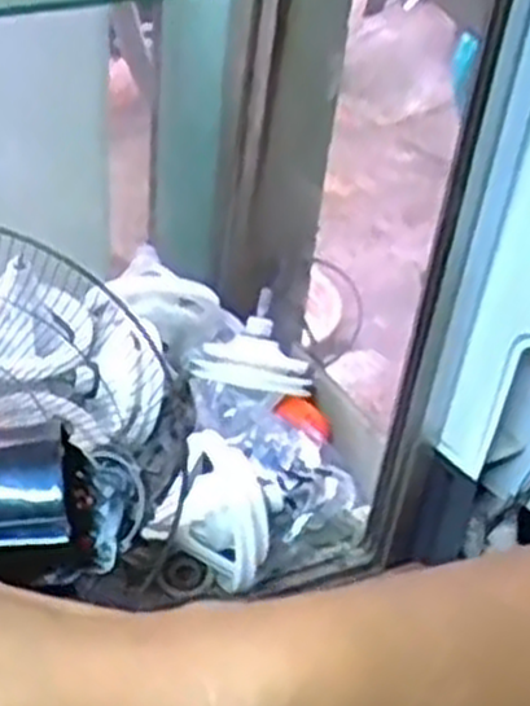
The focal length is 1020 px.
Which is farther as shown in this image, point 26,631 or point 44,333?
point 44,333

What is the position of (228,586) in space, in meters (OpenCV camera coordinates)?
(-0.037, 0.244, 1.046)

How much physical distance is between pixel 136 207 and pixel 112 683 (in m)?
1.305

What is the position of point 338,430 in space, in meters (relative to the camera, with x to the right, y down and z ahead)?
(0.082, 0.090, 1.160)

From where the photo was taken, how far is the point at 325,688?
0.252 m

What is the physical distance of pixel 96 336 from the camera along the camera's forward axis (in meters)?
1.110

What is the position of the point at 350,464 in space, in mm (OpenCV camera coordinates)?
(95, 128, 1158)

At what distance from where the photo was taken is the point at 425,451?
3.446 ft

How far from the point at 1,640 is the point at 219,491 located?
2.595 feet

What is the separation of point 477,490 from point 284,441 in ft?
0.682

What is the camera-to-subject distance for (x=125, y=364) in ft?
3.606

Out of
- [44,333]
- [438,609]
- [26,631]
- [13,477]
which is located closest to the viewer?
[26,631]

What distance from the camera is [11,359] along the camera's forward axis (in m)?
1.061

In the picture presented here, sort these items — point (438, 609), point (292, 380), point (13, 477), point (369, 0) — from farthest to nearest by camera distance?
point (369, 0) > point (292, 380) > point (13, 477) > point (438, 609)

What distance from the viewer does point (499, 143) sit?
32.38 inches

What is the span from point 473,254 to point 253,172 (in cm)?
38.4

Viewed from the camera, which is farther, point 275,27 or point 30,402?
point 275,27

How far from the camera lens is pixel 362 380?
1.597 m

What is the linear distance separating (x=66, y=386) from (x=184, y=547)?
8.66 inches

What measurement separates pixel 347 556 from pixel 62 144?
62.1 centimetres

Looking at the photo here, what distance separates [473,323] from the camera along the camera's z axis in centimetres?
95.5

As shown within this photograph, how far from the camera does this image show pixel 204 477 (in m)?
1.031

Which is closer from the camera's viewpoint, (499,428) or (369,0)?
(499,428)
